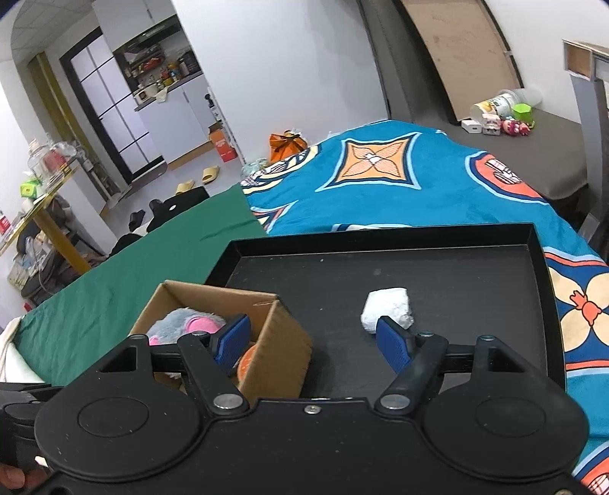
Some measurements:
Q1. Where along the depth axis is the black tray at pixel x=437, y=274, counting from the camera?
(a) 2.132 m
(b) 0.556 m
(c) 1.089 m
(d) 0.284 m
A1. d

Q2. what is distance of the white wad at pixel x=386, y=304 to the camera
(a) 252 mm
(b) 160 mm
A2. a

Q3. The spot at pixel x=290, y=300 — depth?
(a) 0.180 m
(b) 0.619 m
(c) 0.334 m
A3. c

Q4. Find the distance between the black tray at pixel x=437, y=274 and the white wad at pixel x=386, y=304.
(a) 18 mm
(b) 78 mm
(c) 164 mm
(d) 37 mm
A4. b

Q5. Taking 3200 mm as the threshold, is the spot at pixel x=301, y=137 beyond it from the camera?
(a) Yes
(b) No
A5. b

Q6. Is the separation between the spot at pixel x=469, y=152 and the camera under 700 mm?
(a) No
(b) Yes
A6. b

